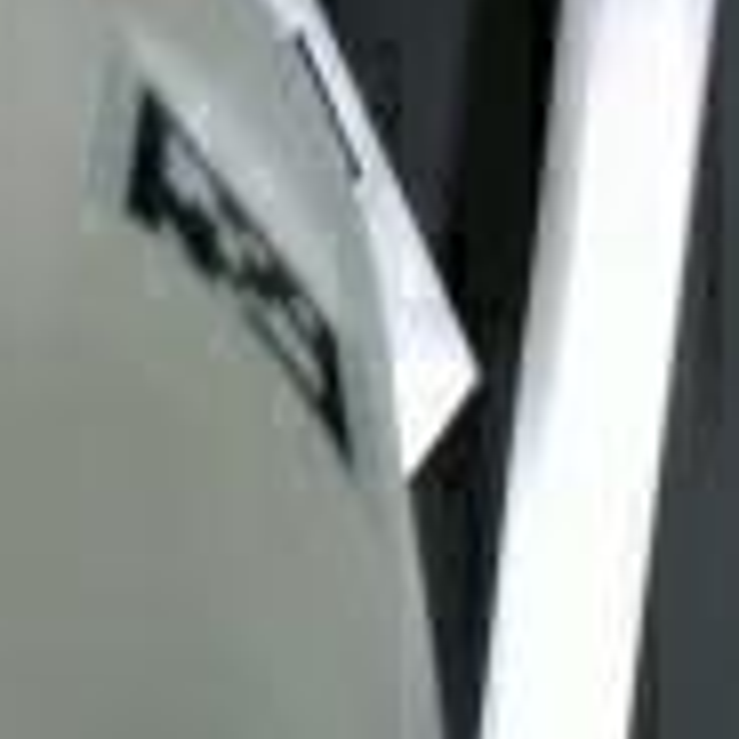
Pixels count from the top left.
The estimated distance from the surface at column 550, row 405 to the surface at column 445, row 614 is 1.7 inches.
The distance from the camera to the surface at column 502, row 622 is 10.0 inches.
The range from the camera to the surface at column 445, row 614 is 10.4 inches.
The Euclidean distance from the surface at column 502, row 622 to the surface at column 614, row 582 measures 1.1 inches.
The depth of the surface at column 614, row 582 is 9.2 inches.
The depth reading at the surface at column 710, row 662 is 10.6 inches.
